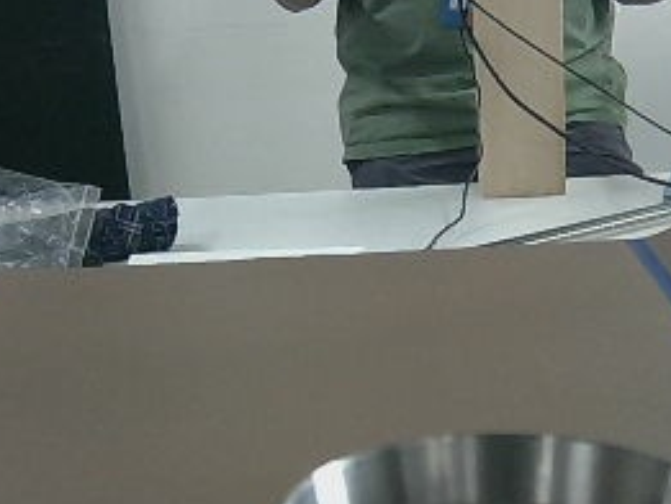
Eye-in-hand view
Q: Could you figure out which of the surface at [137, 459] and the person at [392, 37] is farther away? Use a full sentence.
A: Of the surface at [137, 459] and the person at [392, 37], the one sitting further away is the person at [392, 37].
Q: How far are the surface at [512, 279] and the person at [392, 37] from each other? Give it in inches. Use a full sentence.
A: The estimated distance from the person at [392, 37] to the surface at [512, 279] is 40.9 inches.
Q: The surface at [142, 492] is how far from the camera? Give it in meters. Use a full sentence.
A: The surface at [142, 492] sits 0.443 meters from the camera.
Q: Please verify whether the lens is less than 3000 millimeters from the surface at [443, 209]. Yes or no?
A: Yes.
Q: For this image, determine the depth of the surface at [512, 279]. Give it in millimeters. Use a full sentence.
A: In this image, the depth of the surface at [512, 279] is roughly 668 millimeters.
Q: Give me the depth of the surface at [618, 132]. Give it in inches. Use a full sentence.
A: The surface at [618, 132] lies at roughly 65.1 inches from the camera.
